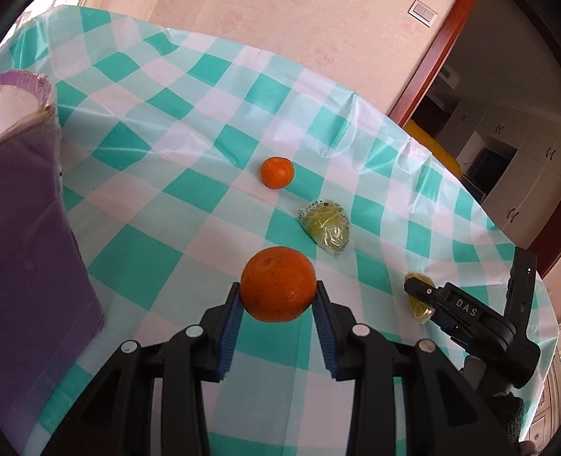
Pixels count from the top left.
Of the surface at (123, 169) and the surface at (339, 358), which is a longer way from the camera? The surface at (123, 169)
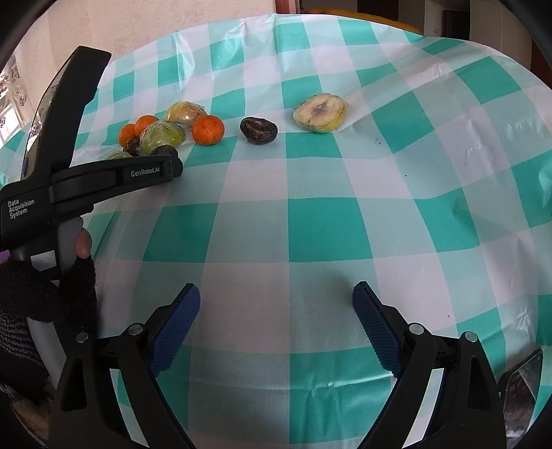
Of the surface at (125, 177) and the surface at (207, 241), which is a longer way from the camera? The surface at (207, 241)
